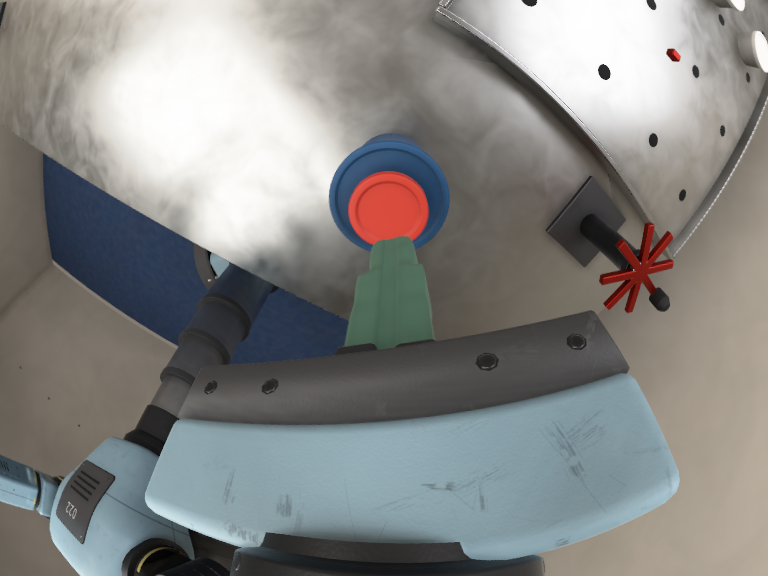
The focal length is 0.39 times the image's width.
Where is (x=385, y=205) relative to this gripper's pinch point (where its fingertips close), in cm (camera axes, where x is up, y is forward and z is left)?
(4.0, 5.0, 0.5)

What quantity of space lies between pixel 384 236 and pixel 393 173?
0.047 meters

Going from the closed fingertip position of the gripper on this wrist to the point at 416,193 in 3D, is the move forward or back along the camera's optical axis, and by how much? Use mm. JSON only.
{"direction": "forward", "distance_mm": 42}

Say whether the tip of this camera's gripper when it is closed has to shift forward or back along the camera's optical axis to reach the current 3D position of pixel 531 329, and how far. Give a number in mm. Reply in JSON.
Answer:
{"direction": "back", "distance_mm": 91}

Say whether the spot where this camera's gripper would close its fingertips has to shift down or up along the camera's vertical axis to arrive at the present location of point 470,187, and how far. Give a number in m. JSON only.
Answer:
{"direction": "up", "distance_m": 0.102}

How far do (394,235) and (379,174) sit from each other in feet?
0.154

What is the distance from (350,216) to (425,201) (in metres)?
0.053

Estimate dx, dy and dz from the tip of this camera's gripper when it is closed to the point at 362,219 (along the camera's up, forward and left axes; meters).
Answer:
(0.032, 0.056, 0.021)

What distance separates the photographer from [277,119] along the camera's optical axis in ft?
0.939

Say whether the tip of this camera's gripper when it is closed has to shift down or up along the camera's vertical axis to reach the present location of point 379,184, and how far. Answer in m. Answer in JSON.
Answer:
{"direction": "up", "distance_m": 0.053}

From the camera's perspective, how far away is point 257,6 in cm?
20.2

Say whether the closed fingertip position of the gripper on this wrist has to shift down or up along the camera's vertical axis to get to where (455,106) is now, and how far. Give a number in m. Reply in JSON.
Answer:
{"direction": "up", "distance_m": 0.179}

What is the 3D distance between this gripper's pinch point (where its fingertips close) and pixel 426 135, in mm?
212

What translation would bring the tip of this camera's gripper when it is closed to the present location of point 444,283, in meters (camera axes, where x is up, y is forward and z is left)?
(-0.011, 0.257, -0.078)

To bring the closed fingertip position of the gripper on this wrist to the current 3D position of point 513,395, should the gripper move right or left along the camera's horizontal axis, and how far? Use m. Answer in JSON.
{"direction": "right", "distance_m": 0.018}

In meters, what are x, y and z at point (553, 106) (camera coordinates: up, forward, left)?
(0.198, 0.246, -0.185)

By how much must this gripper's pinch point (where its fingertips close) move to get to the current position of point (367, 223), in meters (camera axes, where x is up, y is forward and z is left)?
(0.029, 0.058, 0.018)

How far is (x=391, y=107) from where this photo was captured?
0.279m

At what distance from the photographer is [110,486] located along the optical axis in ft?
0.765

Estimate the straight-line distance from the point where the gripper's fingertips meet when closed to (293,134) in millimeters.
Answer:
241
